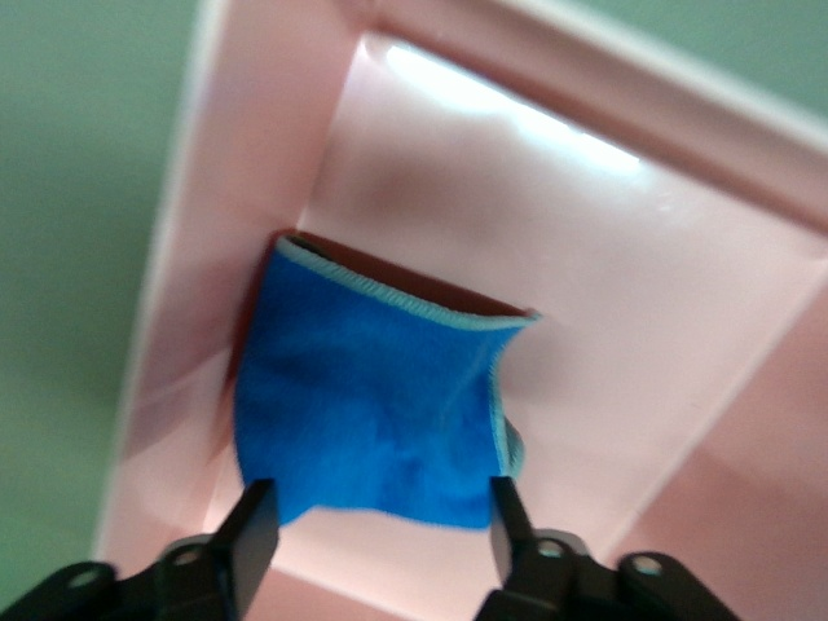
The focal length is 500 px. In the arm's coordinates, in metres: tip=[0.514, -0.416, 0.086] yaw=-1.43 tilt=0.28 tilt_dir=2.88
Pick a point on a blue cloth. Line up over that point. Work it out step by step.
Blue cloth: at (369, 408)
Spot straight below the gripper: (404, 408)
Gap right in the picture ≈ -0.014 m
Gap up in the picture ≈ -0.002 m
Picture right, in the arm's axes = (cos(yaw), sin(yaw)) = (cos(-1.43), sin(-1.43)) = (0.140, -0.990)
Picture up, in the arm's axes = (-sin(yaw), cos(yaw)) = (0.990, 0.140)
Move = gap right * picture right + gap up * picture up = -0.014 * (0.140, -0.990) + (-0.002) * (0.990, 0.140) = (-0.004, 0.014) m
Goal = tip + move = (0.514, -0.416) + (-0.004, 0.014) = (0.510, -0.402) m
Length of the move = sqrt((-0.004)^2 + 0.014^2) = 0.015 m
Already lined up (within 0.02 m)? 0.015 < 0.02, so yes
